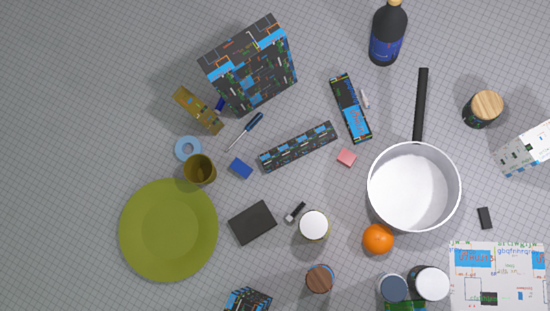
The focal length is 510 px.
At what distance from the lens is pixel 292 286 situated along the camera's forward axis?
122.8cm

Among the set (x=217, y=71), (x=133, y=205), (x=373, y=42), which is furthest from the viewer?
(x=133, y=205)

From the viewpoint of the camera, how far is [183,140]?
1311 mm

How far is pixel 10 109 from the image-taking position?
1410 millimetres

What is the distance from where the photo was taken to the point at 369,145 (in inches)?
49.93

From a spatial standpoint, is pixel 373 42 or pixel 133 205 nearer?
pixel 373 42

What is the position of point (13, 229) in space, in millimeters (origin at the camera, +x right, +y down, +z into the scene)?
(-684, 195, 1343)

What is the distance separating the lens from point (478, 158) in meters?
1.23

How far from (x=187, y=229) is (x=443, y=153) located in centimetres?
63.8

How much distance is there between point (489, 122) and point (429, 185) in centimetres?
19.8

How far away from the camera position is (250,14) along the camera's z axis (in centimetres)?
137.3

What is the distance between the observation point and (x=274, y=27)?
1040 millimetres

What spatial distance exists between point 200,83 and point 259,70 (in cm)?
28.7

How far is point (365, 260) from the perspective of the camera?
3.996 ft

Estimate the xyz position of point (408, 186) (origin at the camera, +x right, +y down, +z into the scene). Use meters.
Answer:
(0.321, 0.076, 1.234)

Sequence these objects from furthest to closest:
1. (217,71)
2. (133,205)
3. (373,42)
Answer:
(133,205) > (373,42) > (217,71)

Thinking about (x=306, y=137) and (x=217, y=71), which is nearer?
(x=217, y=71)

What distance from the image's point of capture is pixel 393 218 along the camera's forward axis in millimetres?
1224

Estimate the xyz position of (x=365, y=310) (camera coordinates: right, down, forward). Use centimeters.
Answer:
(21.1, 36.1, 119.7)

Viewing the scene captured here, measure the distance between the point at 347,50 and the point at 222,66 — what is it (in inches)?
16.42

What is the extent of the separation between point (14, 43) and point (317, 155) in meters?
0.92

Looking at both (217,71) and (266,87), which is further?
(266,87)

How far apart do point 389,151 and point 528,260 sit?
403mm
